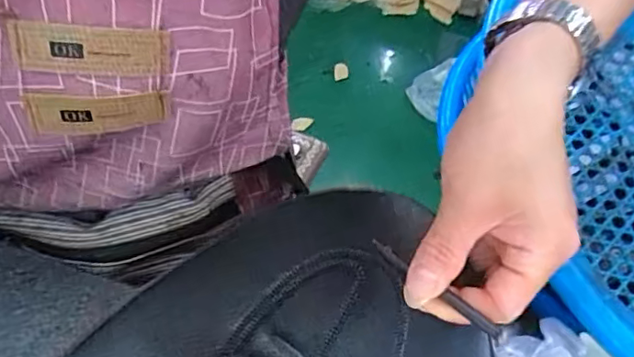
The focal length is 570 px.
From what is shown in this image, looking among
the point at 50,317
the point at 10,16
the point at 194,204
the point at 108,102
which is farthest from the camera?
the point at 194,204

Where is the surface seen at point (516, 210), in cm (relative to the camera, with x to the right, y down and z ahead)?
(8.2, 1.3, 23.2)

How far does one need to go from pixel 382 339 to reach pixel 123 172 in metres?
0.152

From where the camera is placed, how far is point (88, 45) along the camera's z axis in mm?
233

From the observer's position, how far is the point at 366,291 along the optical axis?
27.3cm

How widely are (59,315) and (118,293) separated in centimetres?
2.8

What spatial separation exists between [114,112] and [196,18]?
0.181 ft

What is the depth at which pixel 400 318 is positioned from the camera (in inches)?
10.51

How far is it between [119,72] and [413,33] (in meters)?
1.437

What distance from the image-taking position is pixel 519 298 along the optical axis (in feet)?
0.783

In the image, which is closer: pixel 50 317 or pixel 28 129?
pixel 28 129

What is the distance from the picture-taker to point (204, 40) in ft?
0.802

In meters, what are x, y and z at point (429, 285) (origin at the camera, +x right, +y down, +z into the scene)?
(0.049, 0.047, 0.246)

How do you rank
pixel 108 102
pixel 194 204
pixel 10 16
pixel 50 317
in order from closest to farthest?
pixel 10 16 < pixel 108 102 < pixel 50 317 < pixel 194 204

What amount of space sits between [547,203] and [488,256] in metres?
0.048

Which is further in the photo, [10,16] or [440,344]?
[440,344]

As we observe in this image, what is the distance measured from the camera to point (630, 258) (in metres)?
0.487

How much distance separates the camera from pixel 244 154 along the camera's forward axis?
323 mm

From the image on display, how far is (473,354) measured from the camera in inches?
10.21

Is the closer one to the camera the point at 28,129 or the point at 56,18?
the point at 56,18

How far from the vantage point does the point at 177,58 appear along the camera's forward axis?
245mm

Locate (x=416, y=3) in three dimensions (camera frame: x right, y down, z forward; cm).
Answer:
(28.5, -49.8, 163.8)

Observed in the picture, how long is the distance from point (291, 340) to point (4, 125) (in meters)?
0.158
